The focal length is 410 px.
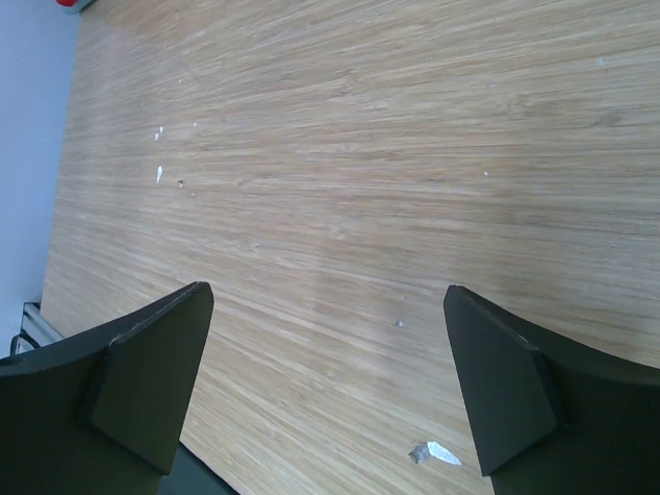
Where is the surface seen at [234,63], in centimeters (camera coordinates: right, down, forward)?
(-7.6, -14.7, 32.5)

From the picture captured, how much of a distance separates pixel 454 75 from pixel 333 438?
20.2 centimetres

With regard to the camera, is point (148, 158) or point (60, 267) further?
point (60, 267)

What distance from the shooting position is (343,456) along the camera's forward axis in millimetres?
223

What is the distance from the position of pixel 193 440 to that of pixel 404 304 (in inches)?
8.82

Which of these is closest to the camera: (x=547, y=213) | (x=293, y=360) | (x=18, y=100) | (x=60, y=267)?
(x=547, y=213)

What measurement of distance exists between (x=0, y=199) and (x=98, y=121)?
263 millimetres

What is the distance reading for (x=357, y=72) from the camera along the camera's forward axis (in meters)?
0.24

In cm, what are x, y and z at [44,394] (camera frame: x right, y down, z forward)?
(-4.6, 2.4, 6.6)

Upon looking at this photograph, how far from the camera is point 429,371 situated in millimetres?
193

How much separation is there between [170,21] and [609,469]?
1.575 ft

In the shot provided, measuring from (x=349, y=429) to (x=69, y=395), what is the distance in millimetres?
176

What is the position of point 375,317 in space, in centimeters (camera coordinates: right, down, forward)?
(2.4, 3.7, 21.6)

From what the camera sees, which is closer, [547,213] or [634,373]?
[634,373]

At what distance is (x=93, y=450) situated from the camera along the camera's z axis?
0.261 ft

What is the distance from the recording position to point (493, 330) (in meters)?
0.11

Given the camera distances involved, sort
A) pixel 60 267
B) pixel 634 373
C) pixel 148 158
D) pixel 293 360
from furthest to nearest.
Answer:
pixel 60 267, pixel 148 158, pixel 293 360, pixel 634 373

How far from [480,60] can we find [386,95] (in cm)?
5.2

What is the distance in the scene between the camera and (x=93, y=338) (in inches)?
3.68

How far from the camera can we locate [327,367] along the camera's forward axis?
0.23 meters

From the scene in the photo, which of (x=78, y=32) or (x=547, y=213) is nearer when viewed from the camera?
(x=547, y=213)

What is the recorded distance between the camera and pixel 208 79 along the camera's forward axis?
350mm

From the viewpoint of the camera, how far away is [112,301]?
447 mm
